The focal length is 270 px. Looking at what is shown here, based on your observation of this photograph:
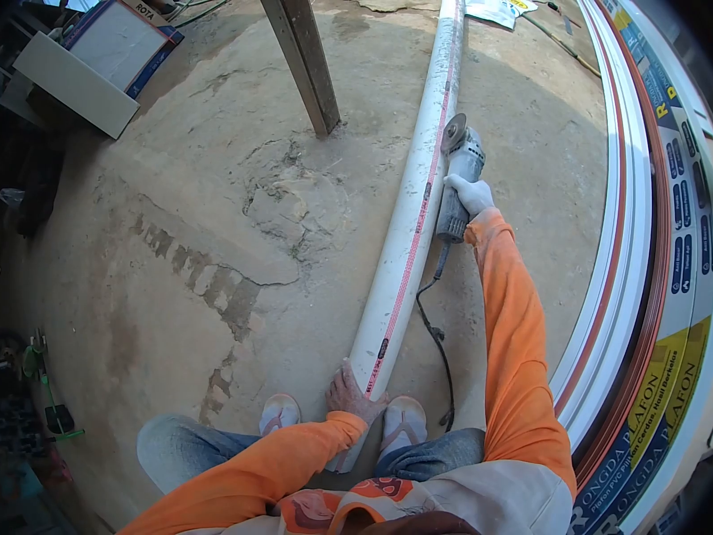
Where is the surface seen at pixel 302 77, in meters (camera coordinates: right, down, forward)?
(-0.100, -0.371, 0.433)

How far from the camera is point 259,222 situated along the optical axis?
62.1 centimetres

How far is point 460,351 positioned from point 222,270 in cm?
59.8

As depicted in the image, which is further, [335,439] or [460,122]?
[460,122]

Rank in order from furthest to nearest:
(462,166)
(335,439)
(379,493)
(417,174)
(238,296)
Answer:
(238,296), (417,174), (462,166), (335,439), (379,493)

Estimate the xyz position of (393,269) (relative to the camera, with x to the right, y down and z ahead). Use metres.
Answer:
(0.066, 0.004, 0.496)

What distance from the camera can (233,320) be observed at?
0.62 metres

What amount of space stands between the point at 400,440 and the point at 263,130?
2.799ft

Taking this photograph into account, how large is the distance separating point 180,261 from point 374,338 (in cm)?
57.9

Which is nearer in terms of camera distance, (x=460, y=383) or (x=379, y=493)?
(x=379, y=493)

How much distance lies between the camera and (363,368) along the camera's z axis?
0.48 metres

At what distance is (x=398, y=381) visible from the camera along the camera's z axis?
1.809 ft

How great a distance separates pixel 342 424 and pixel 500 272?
0.35 metres

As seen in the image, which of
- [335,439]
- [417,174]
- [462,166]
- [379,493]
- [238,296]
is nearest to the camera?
[379,493]

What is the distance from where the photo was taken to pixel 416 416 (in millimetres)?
522

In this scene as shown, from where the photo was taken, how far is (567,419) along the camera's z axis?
0.46 metres

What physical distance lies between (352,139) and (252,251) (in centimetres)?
37.5

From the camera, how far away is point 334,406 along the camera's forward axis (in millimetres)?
449

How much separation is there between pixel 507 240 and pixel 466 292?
0.729 ft

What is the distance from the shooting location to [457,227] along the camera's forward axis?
0.45 m

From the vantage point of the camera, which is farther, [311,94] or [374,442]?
[374,442]

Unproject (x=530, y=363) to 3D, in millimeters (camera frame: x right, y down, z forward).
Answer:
(207, 110, 261)

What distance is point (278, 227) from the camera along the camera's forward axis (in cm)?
60.7
